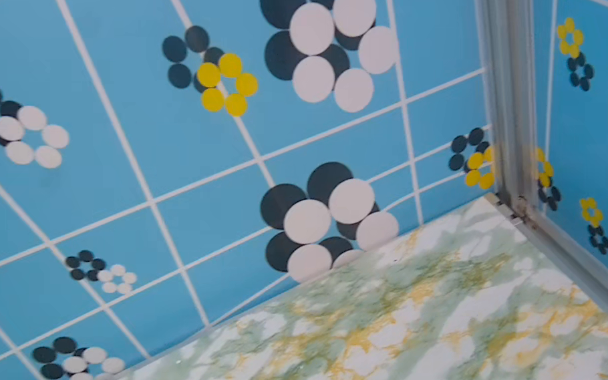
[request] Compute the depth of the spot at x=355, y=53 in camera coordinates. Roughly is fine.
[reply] 46 centimetres.
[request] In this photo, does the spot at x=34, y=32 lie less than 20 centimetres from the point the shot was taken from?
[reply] No.
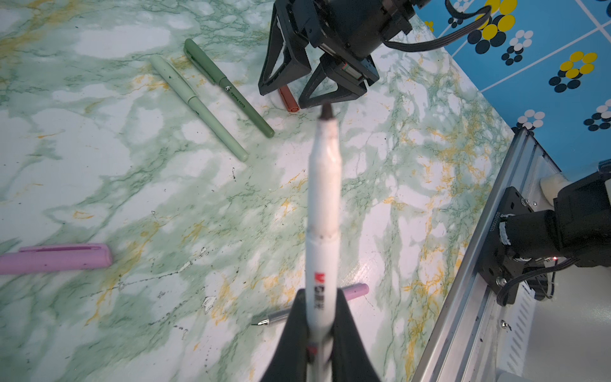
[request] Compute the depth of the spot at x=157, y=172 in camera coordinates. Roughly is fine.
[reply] 20 centimetres.
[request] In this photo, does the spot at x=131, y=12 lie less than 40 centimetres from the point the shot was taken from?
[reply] Yes.
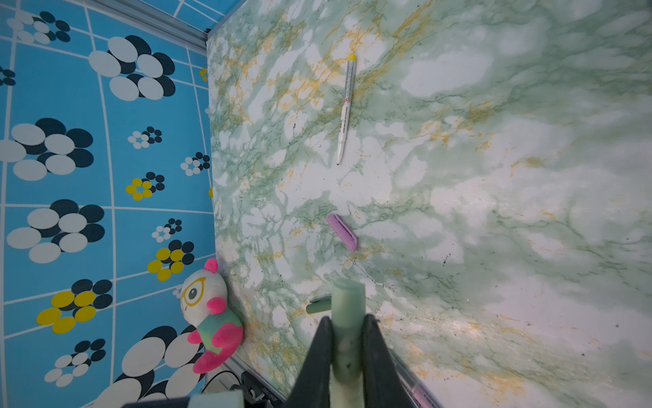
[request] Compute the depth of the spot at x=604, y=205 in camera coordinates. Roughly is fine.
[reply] 16 centimetres.
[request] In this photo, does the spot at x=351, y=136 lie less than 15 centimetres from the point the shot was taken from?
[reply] No.
